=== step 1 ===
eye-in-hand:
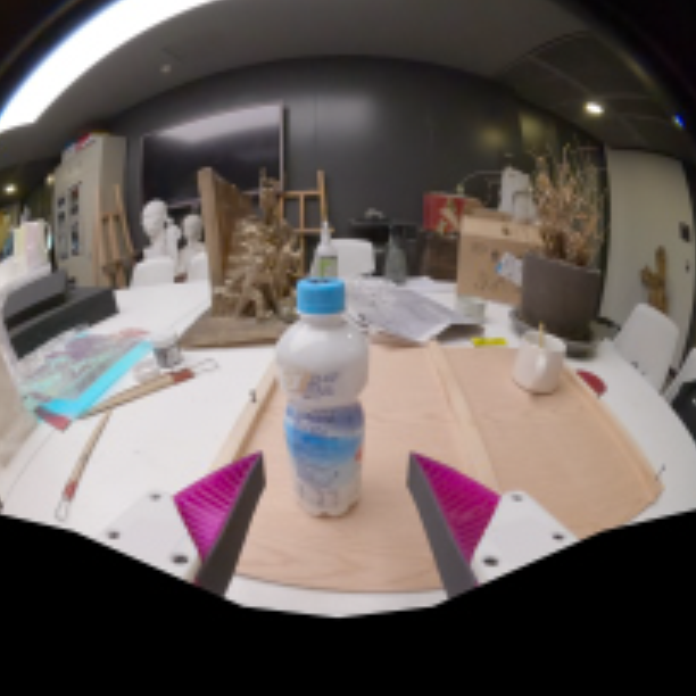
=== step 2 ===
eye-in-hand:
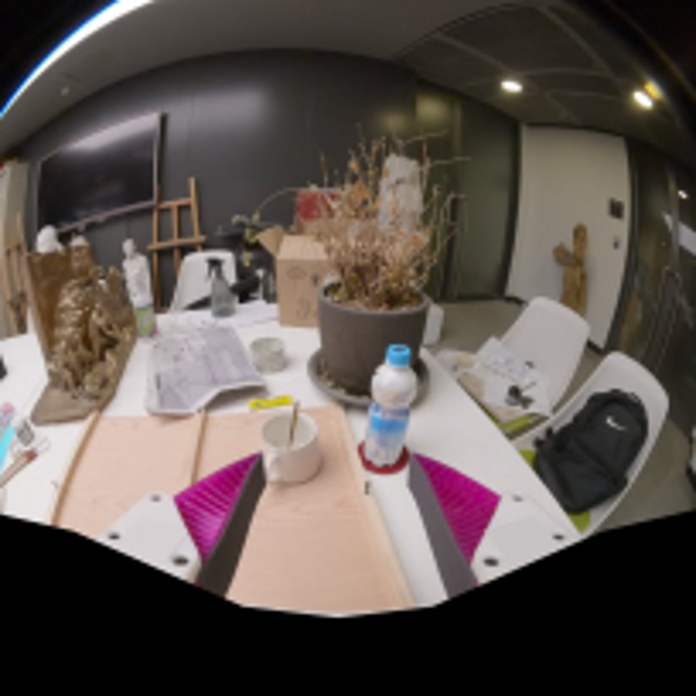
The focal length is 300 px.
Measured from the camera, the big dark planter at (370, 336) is 20.5 inches away.
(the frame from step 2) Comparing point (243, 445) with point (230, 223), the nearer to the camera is point (243, 445).
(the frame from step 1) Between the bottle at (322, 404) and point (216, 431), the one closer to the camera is the bottle at (322, 404).
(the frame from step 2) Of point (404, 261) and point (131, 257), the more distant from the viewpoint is point (131, 257).
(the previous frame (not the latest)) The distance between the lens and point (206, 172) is 20.9 inches.
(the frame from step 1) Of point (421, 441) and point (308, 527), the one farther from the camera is point (421, 441).
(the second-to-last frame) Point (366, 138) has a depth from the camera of 82.1 inches.
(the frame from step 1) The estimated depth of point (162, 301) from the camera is 35.9 inches.
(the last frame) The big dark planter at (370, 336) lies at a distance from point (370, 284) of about 4.0 inches.
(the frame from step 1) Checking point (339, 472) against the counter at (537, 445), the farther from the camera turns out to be the counter at (537, 445).
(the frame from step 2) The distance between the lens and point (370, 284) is 21.6 inches.
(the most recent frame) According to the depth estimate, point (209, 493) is 4.1 inches from the camera.
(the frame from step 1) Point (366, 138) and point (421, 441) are 101.9 inches apart.
